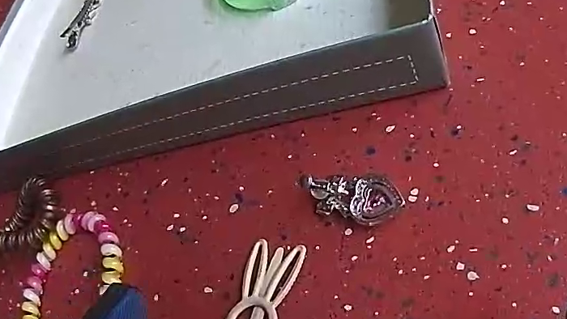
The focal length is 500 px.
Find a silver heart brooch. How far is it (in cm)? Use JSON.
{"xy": [357, 197], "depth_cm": 17.0}
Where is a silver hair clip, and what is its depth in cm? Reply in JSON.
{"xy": [82, 15], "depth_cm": 30.2}
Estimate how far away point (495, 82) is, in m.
0.183
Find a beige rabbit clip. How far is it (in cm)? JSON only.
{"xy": [260, 315], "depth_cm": 16.1}
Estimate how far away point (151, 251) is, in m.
0.193
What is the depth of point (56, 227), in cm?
20.7
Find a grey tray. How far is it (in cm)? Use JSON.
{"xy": [240, 112], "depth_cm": 19.4}
